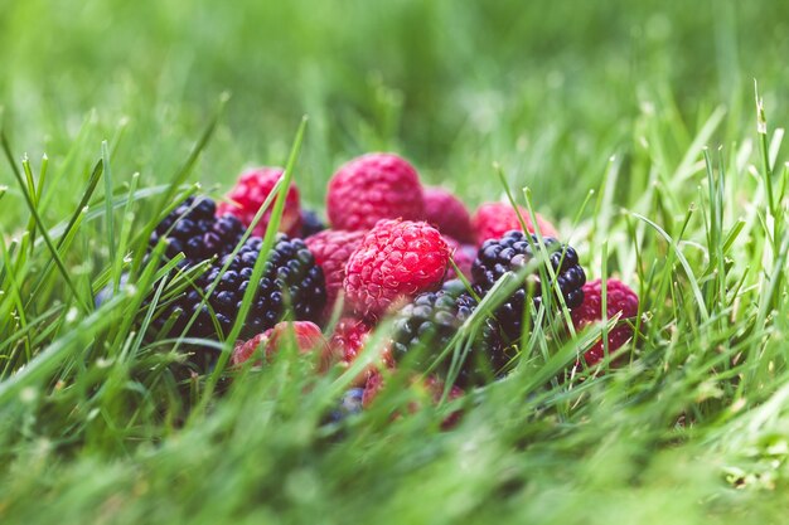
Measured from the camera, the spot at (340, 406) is 22.8 cm away.
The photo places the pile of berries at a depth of 24.5 cm.
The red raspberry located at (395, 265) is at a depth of 24.5 cm.
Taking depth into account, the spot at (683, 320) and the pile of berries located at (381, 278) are 5.6 cm apart.
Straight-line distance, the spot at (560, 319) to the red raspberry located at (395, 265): 3.1 cm.
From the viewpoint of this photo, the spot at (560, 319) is 24.2 cm away.
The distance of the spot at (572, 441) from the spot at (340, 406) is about 4.0 cm.
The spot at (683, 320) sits 24.5 cm from the camera.
